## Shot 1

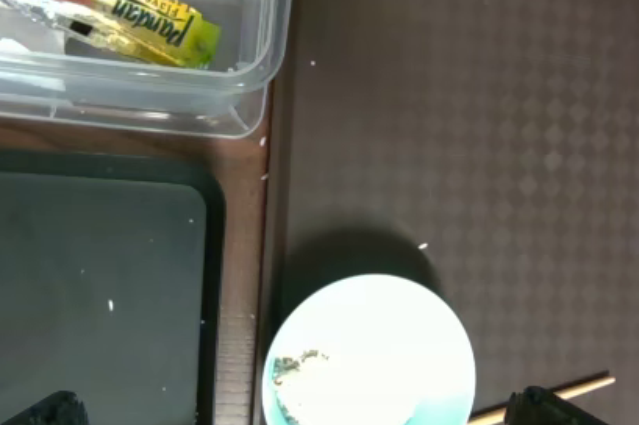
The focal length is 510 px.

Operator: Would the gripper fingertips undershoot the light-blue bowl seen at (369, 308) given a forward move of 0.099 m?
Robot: yep
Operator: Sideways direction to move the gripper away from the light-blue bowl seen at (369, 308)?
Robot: left
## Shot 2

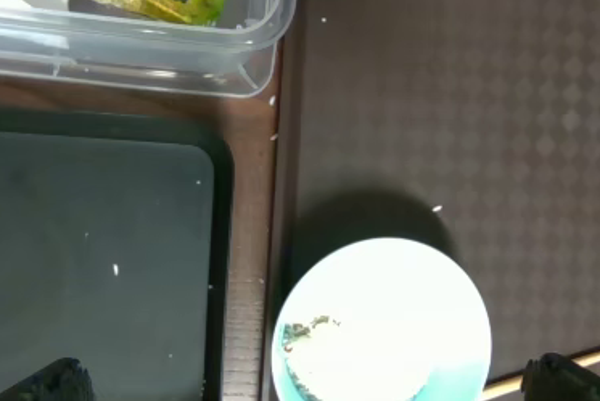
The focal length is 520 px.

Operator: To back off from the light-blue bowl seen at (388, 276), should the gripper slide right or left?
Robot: left
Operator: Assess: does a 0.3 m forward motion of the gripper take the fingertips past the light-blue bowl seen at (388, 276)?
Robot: yep
